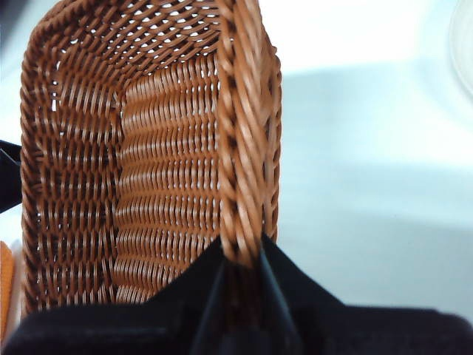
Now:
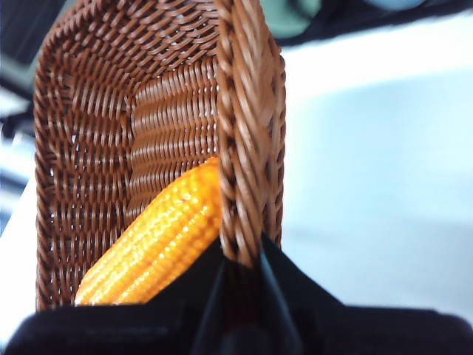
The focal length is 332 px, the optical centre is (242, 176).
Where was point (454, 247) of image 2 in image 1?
[302, 170]
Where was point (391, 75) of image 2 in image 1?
[266, 22]
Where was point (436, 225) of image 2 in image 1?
[290, 153]
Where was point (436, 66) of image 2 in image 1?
[303, 16]
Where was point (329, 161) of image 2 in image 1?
hidden
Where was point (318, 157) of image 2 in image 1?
hidden
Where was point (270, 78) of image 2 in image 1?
moved
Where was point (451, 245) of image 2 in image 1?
[300, 168]
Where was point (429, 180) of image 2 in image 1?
[288, 115]
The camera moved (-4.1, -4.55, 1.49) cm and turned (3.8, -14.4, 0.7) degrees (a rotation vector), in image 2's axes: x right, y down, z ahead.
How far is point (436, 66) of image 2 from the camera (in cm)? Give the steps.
In image 1: (303, 16)
Lens distortion: small
Corrected for the turn = (303, 16) rotated by (-3.8, 14.4, -0.7) degrees = (390, 30)
Disparity in x = 390 − 436 = -46 px
Pixels from centre = 390 − 242 = 148 px
Depth = (focal length × move right − pixels from centre × move ahead) ÷ disparity = (332 × (-4.1) − 148 × 1.49) ÷ (-46) = (-1361.2 − 220.52) ÷ (-46) = -1581.72 ÷ (-46) = 34.4 cm
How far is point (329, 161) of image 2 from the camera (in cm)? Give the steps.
In image 1: hidden, so can't triangulate
Depth ≈ 38.2 cm
